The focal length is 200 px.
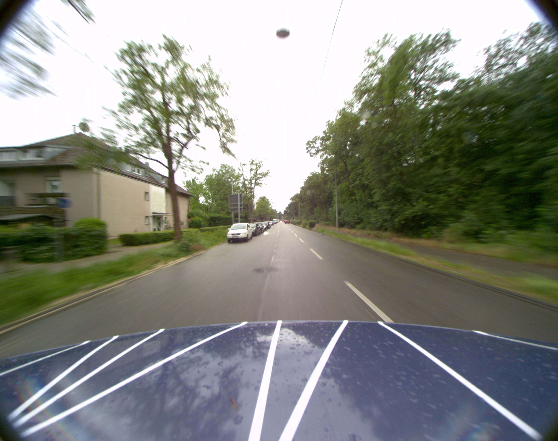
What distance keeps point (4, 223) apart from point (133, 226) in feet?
27.6

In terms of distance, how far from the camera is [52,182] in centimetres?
1599

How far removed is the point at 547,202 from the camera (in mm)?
10492

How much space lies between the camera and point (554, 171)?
9.04 meters

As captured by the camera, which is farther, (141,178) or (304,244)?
(141,178)

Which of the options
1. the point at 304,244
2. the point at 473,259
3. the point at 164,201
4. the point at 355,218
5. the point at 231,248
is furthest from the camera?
the point at 355,218

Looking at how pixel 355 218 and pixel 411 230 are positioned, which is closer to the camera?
pixel 411 230

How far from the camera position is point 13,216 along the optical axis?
12.5 metres

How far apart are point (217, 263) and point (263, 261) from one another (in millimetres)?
1930

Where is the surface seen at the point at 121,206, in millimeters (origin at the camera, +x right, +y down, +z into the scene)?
(-14577, -1464, 17963)

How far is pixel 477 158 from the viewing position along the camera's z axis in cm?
1461

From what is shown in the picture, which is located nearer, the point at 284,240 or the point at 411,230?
the point at 284,240

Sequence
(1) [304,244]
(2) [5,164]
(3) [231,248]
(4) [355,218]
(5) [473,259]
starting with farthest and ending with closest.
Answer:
(4) [355,218]
(2) [5,164]
(1) [304,244]
(3) [231,248]
(5) [473,259]

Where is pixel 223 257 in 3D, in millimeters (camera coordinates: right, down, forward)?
(-2762, 1698, 9629)

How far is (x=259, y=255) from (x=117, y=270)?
5.33 m

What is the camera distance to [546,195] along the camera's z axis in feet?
34.3

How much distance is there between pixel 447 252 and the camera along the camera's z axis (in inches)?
407

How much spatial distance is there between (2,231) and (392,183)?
22.9 metres

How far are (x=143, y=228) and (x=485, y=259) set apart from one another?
2634 cm

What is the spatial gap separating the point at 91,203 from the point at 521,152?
29.3m

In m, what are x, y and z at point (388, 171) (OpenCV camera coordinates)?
(9.64, -4.51, 17.40)

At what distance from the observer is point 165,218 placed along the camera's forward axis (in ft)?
80.6

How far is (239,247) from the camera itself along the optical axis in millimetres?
13036
